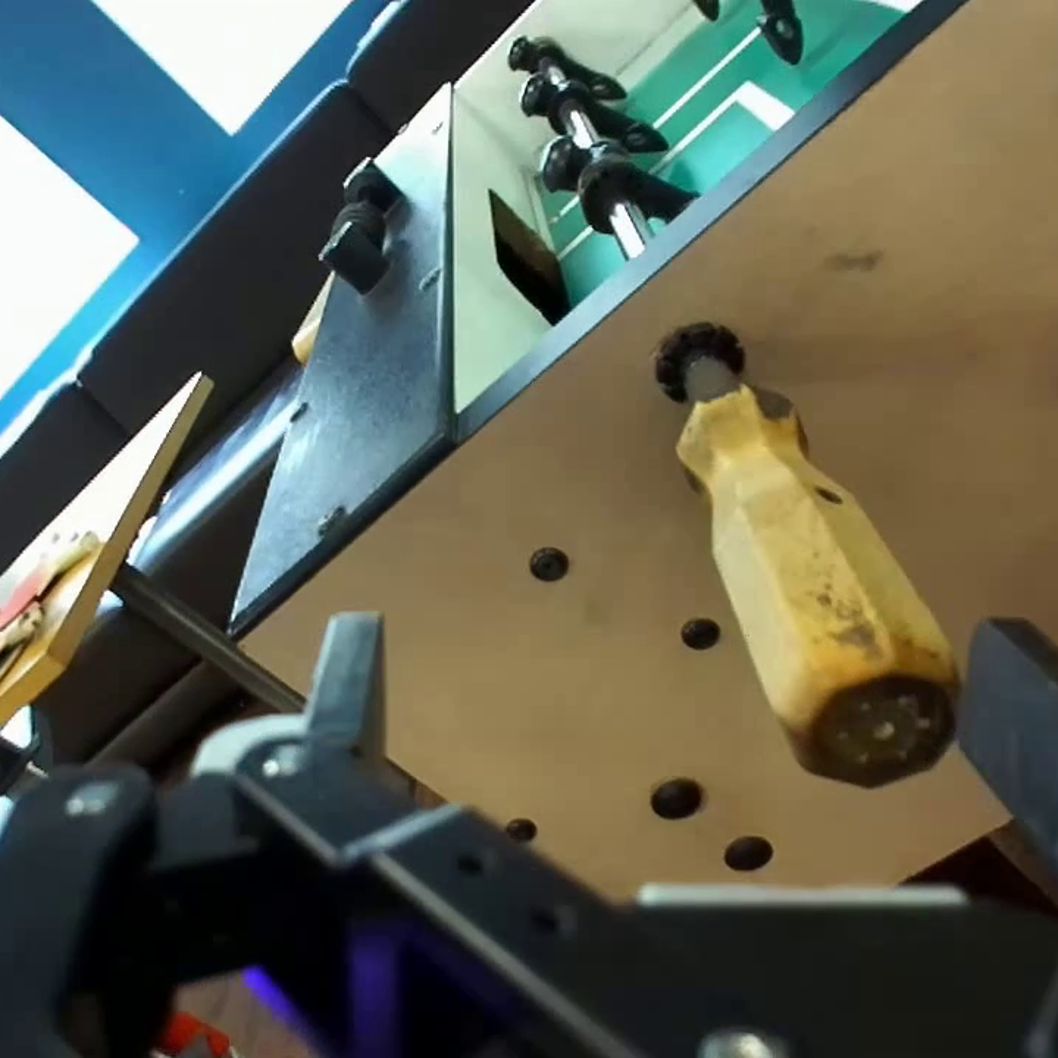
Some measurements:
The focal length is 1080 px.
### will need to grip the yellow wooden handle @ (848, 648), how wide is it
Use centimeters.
3.4 cm

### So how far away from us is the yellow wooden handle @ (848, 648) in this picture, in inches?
7.8 in

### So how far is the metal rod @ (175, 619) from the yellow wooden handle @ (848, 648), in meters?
1.674 m

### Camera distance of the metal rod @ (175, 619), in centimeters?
177.4 cm

